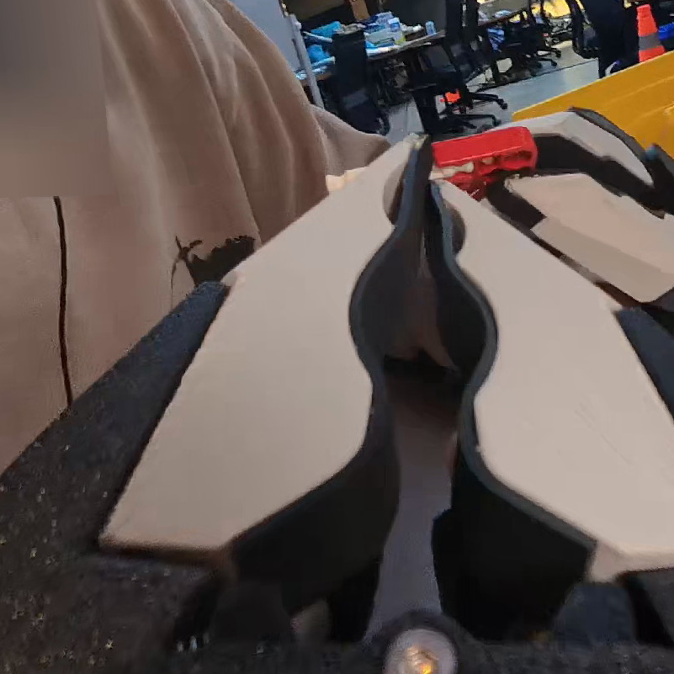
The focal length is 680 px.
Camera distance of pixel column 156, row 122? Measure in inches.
13.1
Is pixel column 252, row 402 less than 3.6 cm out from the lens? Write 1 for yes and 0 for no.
0
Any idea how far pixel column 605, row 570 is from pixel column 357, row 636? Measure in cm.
22.8
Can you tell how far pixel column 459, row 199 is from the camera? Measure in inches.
4.5
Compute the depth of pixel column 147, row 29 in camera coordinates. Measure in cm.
32.4
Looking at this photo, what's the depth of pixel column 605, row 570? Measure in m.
0.064
